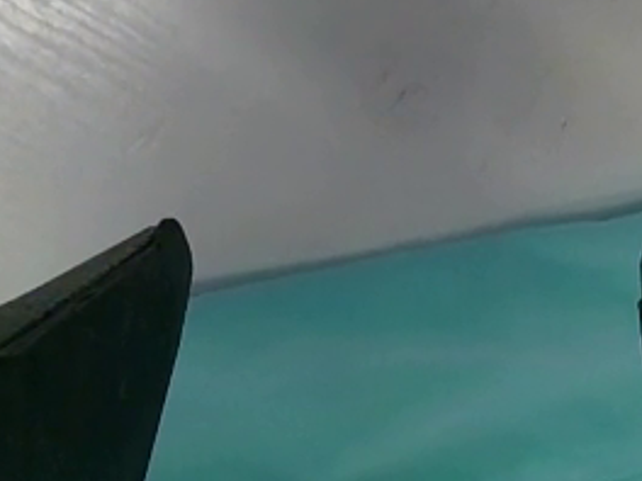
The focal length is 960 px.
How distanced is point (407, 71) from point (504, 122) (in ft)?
0.111

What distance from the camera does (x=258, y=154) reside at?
274 mm

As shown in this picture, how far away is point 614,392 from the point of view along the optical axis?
325mm

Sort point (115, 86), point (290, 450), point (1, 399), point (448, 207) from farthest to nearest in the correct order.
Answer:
point (290, 450)
point (448, 207)
point (115, 86)
point (1, 399)

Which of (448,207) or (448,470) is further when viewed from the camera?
(448,470)

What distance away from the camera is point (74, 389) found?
0.113 metres

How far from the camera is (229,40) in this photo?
258mm

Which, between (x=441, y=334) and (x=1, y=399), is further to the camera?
(x=441, y=334)

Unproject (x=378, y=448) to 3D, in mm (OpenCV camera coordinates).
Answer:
(20, 68, 323)

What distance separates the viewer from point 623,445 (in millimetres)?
337

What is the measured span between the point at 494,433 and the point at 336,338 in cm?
6.8

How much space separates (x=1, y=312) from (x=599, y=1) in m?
0.202

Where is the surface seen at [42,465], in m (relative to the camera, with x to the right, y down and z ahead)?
(-0.029, 0.023, 0.107)

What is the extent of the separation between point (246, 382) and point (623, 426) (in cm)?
13.3

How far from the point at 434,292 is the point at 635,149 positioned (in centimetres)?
7.7

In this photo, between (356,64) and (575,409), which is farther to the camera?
(575,409)

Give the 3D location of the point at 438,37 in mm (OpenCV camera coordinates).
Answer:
(33, -57, 262)

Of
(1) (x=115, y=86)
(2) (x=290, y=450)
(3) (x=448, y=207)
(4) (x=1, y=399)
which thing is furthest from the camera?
(2) (x=290, y=450)

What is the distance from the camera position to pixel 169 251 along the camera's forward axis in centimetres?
14.6

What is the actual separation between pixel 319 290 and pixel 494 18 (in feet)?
0.319

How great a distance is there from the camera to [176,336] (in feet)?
0.494

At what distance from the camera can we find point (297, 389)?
1.022 ft

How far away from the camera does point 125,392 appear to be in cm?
13.0
